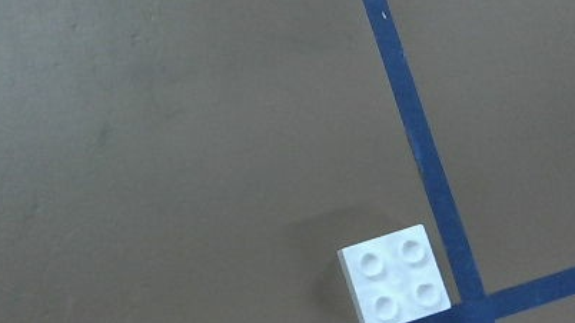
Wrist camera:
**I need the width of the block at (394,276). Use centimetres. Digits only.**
3.3

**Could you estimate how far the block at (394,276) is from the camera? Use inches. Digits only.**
9.5

